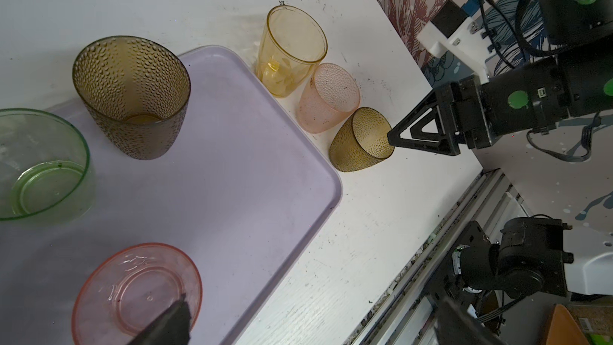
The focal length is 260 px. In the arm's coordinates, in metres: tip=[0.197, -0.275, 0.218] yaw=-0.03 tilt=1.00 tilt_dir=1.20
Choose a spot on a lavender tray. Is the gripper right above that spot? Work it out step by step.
Lavender tray: at (250, 187)
Where the gripper would land: (217, 304)
Gap right in the picture ≈ 0.021 m
Gap up in the picture ≈ 0.120 m
Picture right, in the arm's axes = (cos(yaw), sin(yaw)) = (cos(-0.03), sin(-0.03)) = (1.000, -0.030)
Picture up, in the arm's axes = (-sin(yaw), cos(yaw)) = (0.030, 1.000)
Move = gap right * picture right + gap up * picture up = 0.021 * (1.000, -0.030) + 0.120 * (0.030, 1.000) = (0.025, 0.119) m
New position = tip + move = (0.197, -0.275) + (0.025, 0.119) = (0.222, -0.156) m
Distance to move = sqrt(0.025^2 + 0.119^2) = 0.122 m
Lined up (within 0.02 m)? 0.122 >= 0.02, so no
